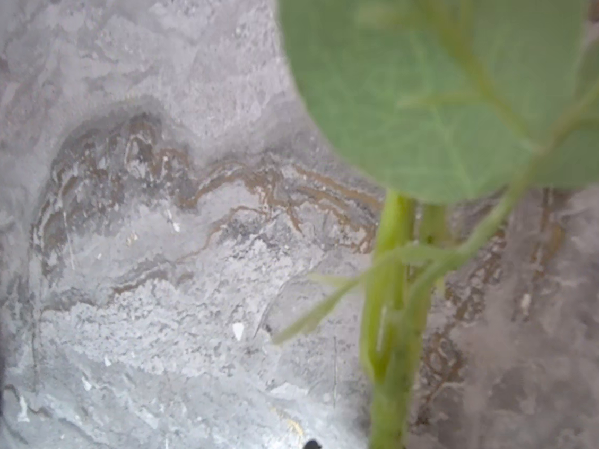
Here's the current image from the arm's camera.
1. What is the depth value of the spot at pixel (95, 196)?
roughly 18.0 centimeters
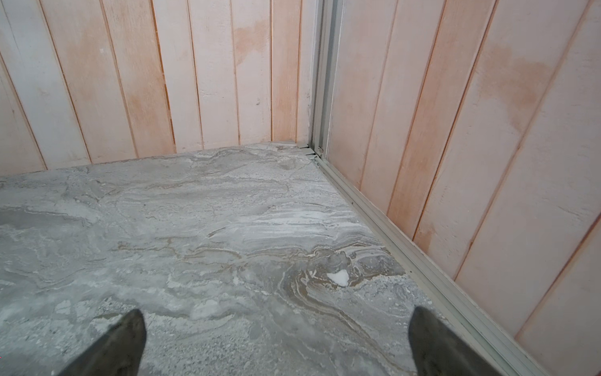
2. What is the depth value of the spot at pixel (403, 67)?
roughly 35.4 centimeters
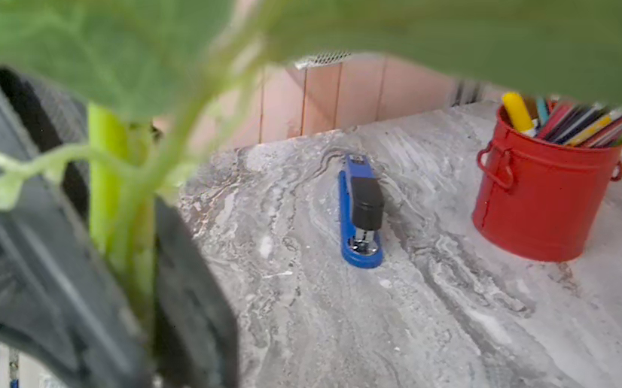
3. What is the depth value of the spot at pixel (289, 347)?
roughly 46.0 centimeters
